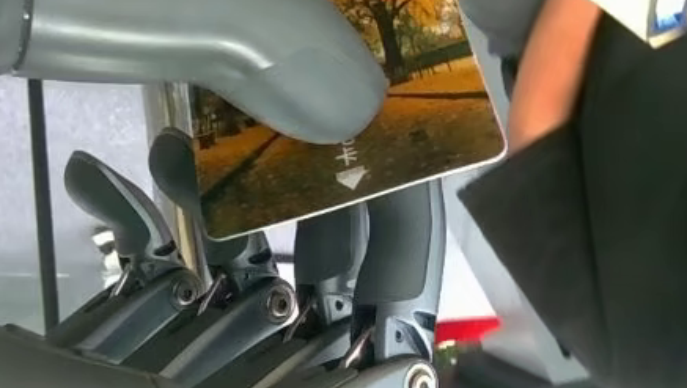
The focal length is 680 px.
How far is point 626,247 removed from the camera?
0.663 metres

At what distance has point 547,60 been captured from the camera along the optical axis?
0.713 meters

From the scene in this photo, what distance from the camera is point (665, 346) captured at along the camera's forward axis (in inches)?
25.37

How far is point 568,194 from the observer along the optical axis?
2.283ft

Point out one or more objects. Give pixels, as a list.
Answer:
- card [365,51]

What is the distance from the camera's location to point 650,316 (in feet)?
2.131

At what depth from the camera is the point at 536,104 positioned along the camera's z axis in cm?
71.7

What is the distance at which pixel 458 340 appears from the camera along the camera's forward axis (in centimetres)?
126.3
